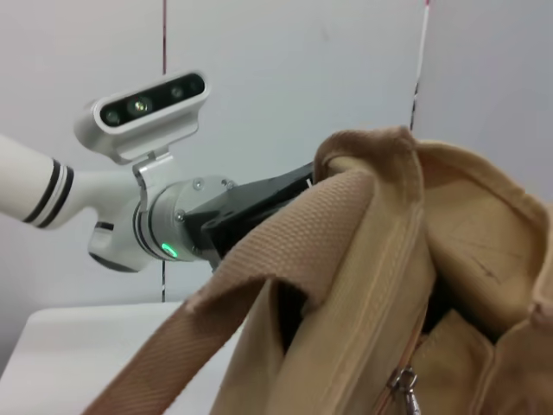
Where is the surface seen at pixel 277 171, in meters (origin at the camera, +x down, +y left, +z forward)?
(-0.059, 0.007, 0.826)

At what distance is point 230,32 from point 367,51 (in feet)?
0.684

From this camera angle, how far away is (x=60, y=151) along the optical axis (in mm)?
743

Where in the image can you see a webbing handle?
(275, 244)

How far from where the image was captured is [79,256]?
773 millimetres

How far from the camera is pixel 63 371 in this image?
0.652 metres

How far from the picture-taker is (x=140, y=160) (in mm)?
355

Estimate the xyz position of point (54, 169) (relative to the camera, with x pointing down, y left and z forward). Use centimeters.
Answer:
(-3.1, 18.0, 41.7)

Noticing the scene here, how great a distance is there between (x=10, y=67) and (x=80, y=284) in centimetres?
31.9

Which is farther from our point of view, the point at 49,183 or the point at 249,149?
the point at 249,149

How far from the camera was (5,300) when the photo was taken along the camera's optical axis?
76.9cm

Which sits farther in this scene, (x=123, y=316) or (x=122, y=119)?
(x=123, y=316)

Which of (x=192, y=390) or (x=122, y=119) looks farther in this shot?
(x=192, y=390)

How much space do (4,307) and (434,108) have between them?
0.713 metres

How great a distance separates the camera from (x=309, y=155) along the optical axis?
0.828 metres

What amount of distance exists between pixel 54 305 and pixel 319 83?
1.705 ft

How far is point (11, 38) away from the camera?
684mm

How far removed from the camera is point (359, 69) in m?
0.799
